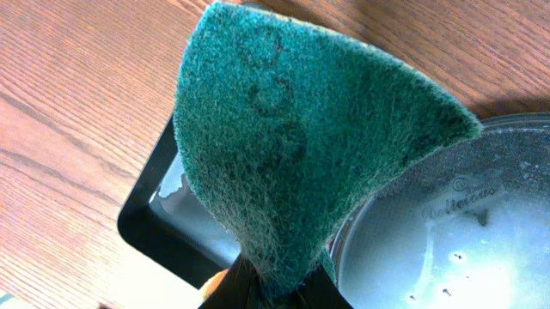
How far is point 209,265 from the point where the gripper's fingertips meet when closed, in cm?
26.2

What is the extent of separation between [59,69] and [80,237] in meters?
0.203

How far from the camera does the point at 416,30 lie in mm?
256

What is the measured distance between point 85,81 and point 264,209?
334mm

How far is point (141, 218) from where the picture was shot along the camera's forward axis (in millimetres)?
318

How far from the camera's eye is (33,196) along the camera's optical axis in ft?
1.134

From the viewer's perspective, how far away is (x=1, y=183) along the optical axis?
0.347 m

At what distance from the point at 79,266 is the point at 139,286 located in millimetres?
85

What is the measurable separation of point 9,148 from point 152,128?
192 mm

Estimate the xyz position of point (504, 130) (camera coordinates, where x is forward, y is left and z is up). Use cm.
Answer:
(25.8, -21.3, 2.2)

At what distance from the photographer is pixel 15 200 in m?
0.350

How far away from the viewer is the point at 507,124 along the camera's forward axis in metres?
0.256

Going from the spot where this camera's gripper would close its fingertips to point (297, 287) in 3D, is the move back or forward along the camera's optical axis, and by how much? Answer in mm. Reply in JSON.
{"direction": "back", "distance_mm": 30}

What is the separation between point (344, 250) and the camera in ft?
0.992

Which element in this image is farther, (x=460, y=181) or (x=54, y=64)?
(x=54, y=64)

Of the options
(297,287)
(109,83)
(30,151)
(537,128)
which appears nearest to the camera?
(297,287)

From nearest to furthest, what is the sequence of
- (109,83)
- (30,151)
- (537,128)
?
(537,128) → (109,83) → (30,151)

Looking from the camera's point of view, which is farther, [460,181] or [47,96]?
[47,96]

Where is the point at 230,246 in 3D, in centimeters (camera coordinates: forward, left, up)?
(32.3, 5.4, -10.7)

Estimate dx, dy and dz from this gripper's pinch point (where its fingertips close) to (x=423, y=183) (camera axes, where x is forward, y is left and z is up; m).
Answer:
(0.181, -0.146, 0.005)

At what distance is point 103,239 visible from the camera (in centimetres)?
34.4

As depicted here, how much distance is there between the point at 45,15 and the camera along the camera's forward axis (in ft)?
0.975

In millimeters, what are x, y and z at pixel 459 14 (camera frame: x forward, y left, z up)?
(250, -165, 127)

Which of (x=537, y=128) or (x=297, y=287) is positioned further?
(x=537, y=128)

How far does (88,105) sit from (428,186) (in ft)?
1.230

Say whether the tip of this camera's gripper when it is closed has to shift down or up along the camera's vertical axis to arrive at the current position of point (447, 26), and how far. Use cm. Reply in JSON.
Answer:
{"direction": "up", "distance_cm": 15.2}

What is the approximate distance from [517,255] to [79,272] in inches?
20.11
